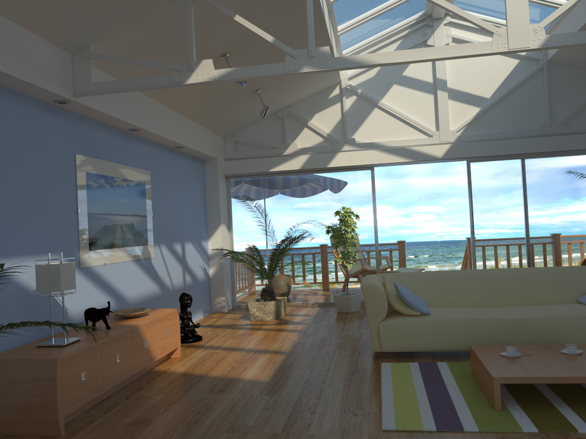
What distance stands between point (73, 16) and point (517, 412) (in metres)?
3.77

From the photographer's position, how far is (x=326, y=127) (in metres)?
7.68

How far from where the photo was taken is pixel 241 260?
23.7 feet

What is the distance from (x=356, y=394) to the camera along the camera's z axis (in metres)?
3.55

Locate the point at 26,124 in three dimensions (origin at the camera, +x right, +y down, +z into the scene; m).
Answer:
(-1.89, -0.68, 3.73)

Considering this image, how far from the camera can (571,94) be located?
23.4 feet

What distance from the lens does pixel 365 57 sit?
3.62m

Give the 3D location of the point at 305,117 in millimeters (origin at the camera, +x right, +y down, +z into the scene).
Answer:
(187, -1509, 7731)

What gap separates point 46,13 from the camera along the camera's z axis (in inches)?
134

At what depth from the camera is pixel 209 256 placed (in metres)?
7.53

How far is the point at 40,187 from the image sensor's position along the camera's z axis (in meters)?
3.84

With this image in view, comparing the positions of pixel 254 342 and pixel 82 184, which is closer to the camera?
pixel 82 184

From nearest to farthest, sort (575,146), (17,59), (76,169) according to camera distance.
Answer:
(17,59)
(76,169)
(575,146)

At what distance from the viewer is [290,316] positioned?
6.89m

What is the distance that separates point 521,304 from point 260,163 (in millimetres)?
4202

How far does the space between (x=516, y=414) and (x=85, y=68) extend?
375cm

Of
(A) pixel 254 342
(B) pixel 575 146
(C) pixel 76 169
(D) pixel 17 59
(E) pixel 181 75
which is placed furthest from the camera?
(B) pixel 575 146

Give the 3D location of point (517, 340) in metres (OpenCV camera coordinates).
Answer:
(1.80, 0.97, 4.23)

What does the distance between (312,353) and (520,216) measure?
13.2ft

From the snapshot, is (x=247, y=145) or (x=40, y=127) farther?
(x=247, y=145)

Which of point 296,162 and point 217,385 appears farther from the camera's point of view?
point 296,162

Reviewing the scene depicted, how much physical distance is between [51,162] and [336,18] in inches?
149

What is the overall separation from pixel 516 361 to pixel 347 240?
3.60m
